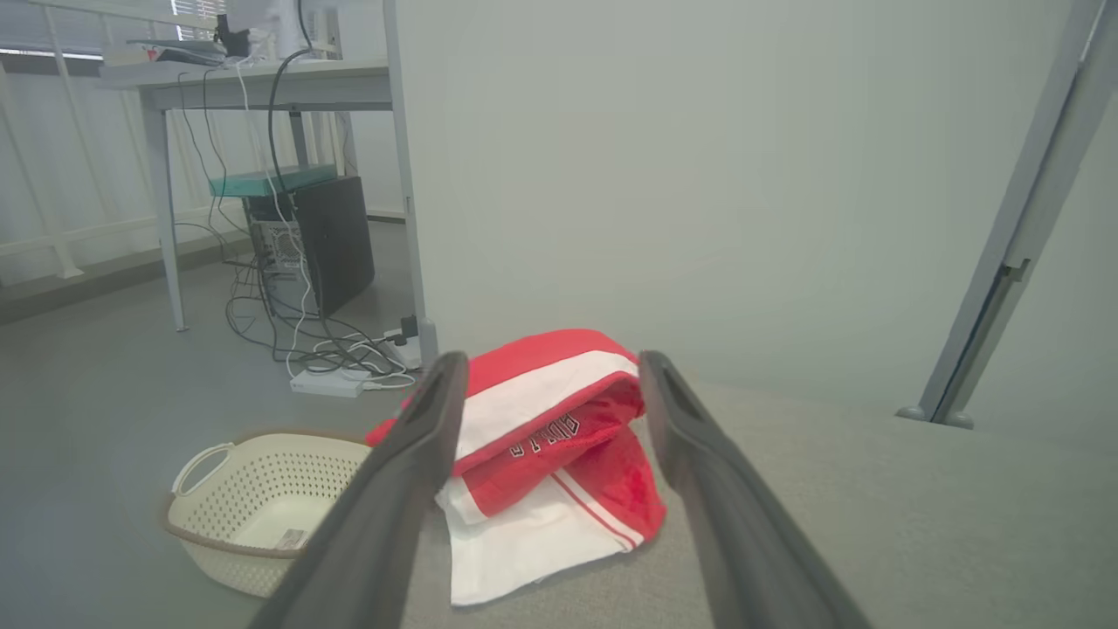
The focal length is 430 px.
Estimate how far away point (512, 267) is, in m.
0.85
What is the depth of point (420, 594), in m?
0.27
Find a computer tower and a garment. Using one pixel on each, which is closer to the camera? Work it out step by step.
Computer tower: at (324, 232), depth: about 148.0 cm
Garment: at (548, 499), depth: about 31.5 cm
Depths: 31.5 < 148.0
Closer to the camera: garment
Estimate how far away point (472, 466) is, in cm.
28.7
